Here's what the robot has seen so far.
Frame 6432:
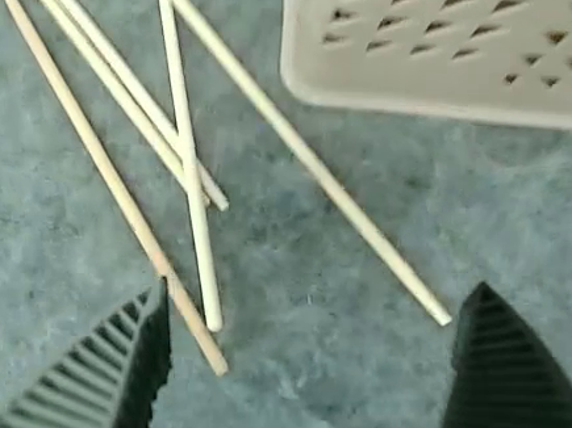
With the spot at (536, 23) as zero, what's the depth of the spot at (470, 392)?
-0.106 m
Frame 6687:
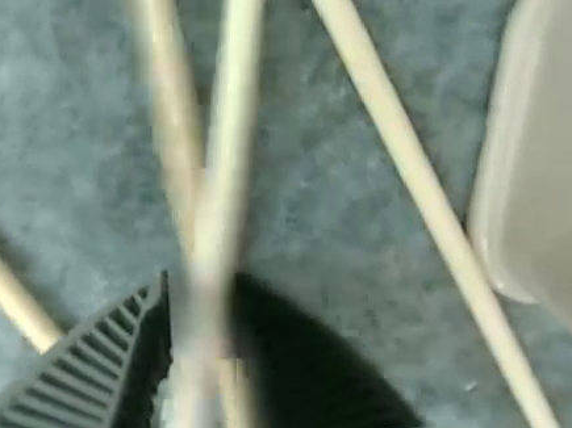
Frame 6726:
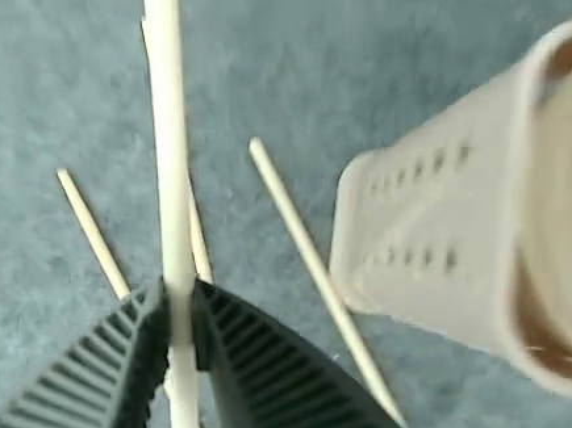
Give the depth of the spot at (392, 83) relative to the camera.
0.284 m
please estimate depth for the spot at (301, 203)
0.277 m
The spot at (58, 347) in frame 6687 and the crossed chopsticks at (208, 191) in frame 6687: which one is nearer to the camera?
The spot at (58, 347) in frame 6687
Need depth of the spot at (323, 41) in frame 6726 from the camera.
0.281 m
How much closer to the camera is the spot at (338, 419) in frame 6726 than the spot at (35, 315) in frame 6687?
0.033 m
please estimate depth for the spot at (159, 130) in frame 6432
0.243 m
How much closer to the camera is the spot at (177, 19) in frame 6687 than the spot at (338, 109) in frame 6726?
0.174 m
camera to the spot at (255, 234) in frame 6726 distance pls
0.274 m
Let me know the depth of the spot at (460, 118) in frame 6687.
0.121 m
